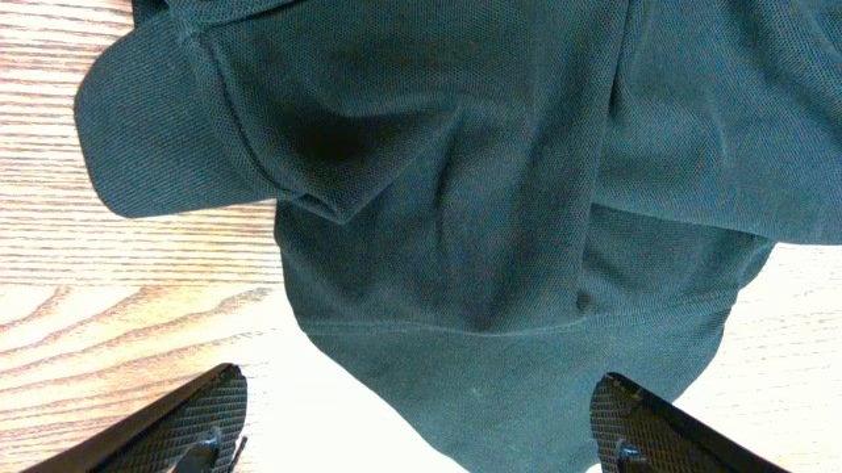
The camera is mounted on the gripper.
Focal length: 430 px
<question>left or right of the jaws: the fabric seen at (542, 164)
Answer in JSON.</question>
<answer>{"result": "right"}</answer>
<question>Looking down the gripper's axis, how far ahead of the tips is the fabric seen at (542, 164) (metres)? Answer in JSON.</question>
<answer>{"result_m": 0.072}</answer>
